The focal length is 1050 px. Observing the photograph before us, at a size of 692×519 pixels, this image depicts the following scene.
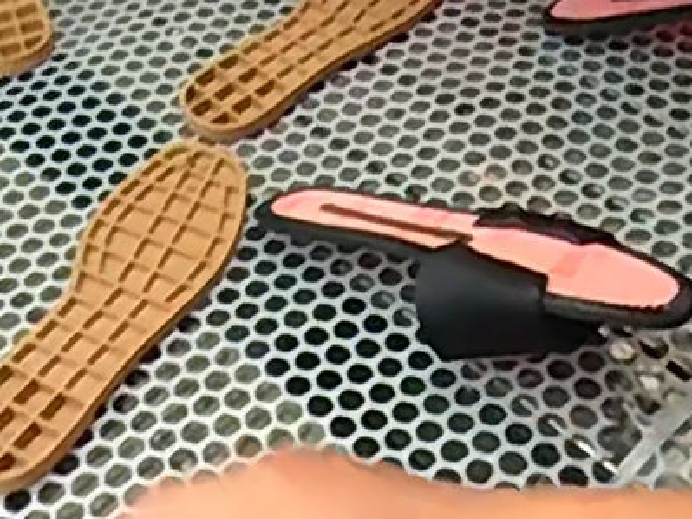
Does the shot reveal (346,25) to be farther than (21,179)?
Yes

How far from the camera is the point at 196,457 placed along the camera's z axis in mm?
480

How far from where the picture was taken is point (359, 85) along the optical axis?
2.109 ft

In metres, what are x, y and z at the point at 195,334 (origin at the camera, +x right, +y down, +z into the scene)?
(-0.076, 0.038, 0.527)

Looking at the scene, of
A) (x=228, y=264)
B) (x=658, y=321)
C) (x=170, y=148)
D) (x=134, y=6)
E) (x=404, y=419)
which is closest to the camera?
(x=658, y=321)

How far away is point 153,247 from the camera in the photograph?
55.8 cm

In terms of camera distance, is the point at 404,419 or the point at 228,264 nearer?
the point at 404,419

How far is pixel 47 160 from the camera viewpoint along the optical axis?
2.020 feet

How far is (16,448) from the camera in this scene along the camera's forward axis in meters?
0.47

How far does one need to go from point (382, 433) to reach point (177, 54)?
30.9 cm

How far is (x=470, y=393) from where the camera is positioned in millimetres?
490

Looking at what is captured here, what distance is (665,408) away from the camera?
479 mm

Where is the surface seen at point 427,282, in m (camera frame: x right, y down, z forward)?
(0.037, 0.010, 0.474)

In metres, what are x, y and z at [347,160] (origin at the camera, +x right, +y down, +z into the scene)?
(0.001, -0.056, 0.603)

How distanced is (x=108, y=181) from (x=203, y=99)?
0.253ft

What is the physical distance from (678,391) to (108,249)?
11.68 inches

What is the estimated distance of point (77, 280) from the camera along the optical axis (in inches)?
21.55

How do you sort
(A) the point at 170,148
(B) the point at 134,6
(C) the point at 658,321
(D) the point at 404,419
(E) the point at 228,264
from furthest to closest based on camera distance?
(B) the point at 134,6
(A) the point at 170,148
(E) the point at 228,264
(D) the point at 404,419
(C) the point at 658,321

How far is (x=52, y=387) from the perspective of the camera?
0.50 m

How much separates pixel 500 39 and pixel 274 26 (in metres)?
0.14

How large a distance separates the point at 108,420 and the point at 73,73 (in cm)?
26.4

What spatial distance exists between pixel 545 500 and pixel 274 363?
0.763ft

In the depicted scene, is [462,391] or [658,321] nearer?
[658,321]
